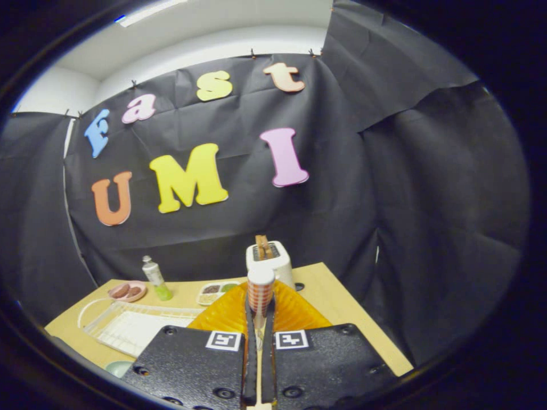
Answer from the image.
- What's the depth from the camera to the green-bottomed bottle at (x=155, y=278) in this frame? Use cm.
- Around 49.6 cm.
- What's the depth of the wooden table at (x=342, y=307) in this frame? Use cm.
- Around 39.4 cm.
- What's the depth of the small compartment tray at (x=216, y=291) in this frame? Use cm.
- Around 56.3 cm.
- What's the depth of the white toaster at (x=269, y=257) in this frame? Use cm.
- Around 51.0 cm.
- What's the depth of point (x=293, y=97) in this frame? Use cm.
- Around 75.8 cm.
